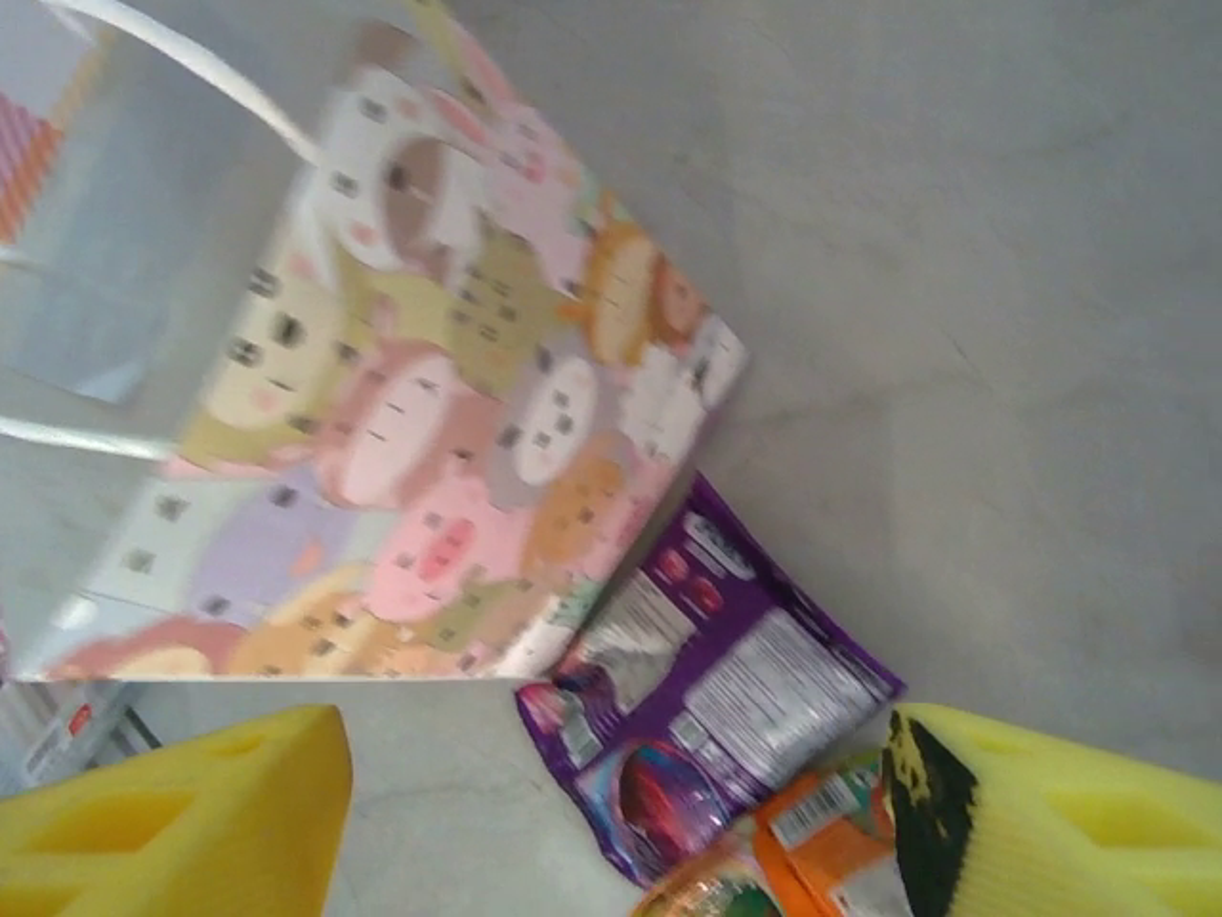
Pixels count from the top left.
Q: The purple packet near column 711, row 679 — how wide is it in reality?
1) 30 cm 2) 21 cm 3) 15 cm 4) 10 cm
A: 3) 15 cm
